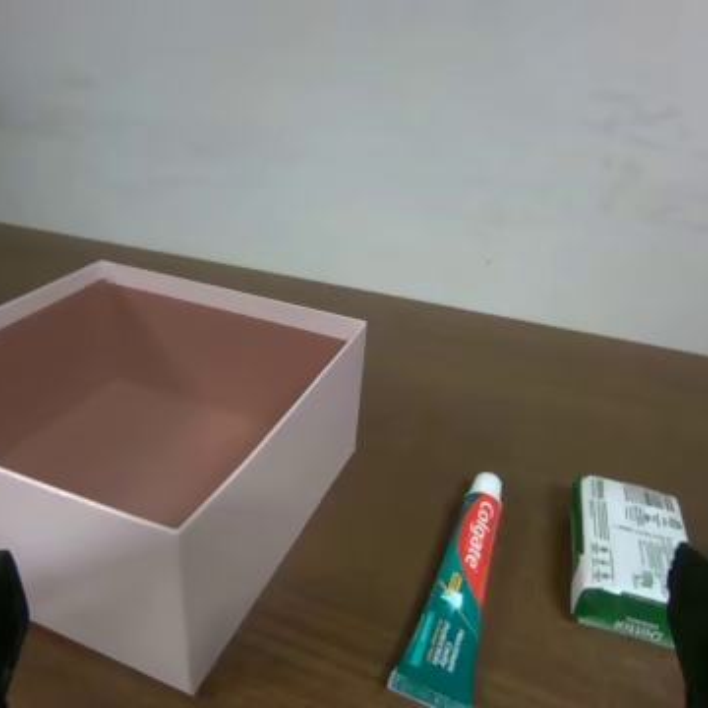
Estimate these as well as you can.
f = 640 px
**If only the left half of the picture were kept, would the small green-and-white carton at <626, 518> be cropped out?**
yes

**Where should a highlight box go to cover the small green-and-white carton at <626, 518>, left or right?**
right

